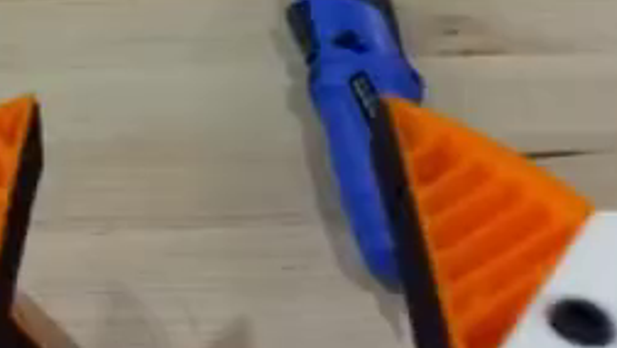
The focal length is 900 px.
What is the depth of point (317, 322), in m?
0.419
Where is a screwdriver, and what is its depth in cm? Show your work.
Location: (344, 67)
Edge pixels: (314, 110), (423, 81)
Size in pixels = √((423 − 314)² + (110 − 81)²) = 113 px
True size ≈ 5.5 cm
Depth = focal length × true size / size in pixels = 900 × 5.5 / 113 = 43.8 cm
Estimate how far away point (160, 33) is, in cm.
49.5
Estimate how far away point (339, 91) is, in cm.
42.7
